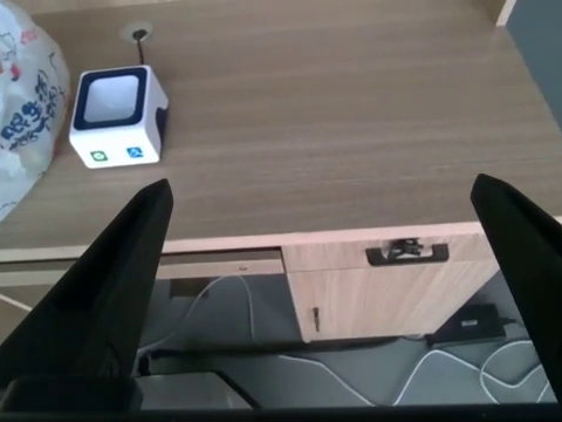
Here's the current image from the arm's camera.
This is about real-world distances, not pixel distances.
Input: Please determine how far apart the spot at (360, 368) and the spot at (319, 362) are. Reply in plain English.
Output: The segment joining the spot at (360, 368) and the spot at (319, 362) has a length of 108 millimetres.
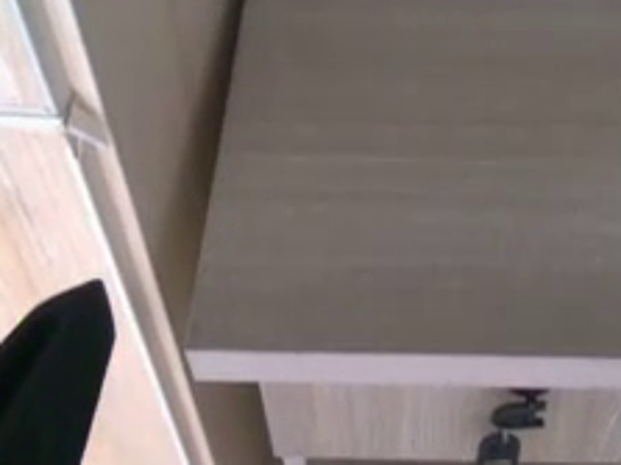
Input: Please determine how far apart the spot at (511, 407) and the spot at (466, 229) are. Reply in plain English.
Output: The segment joining the spot at (511, 407) and the spot at (466, 229) has a length of 96 millimetres.
